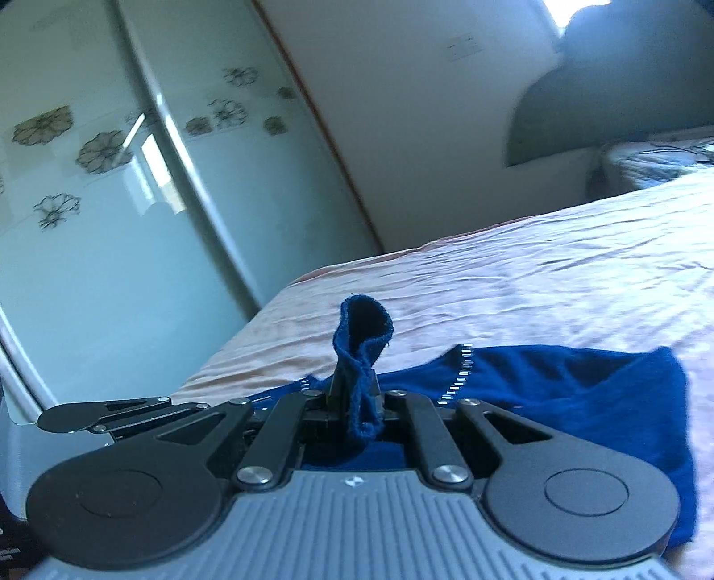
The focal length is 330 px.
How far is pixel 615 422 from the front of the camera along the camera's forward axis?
153 mm

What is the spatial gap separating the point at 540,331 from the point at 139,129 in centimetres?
111.5

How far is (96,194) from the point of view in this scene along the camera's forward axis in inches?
26.24

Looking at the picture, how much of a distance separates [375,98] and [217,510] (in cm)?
154.4

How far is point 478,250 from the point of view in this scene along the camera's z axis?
51.9cm

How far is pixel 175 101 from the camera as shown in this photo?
0.85 meters

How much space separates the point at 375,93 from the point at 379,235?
70.2cm

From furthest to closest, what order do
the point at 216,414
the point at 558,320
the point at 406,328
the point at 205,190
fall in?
1. the point at 205,190
2. the point at 406,328
3. the point at 558,320
4. the point at 216,414

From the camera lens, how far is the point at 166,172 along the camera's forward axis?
2.783 ft

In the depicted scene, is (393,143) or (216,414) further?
(393,143)

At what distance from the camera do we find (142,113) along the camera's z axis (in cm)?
77.4

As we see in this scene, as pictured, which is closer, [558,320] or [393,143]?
[558,320]

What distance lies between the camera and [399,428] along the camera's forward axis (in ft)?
0.29

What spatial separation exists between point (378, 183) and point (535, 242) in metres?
1.16

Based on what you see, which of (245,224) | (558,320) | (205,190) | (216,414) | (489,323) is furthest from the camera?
(245,224)

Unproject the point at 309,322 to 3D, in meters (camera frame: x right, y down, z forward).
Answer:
(-0.077, 0.040, 0.555)

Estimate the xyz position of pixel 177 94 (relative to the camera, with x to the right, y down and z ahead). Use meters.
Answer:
(-0.598, -0.688, 0.855)

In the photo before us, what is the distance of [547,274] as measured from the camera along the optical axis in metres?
0.36

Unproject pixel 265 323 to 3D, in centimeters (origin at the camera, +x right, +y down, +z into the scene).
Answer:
(-17.7, 5.1, 64.7)

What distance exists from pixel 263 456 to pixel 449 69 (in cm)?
145.0

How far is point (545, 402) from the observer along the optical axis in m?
0.21

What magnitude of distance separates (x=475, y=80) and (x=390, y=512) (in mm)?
1432

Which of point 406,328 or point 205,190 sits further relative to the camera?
point 205,190
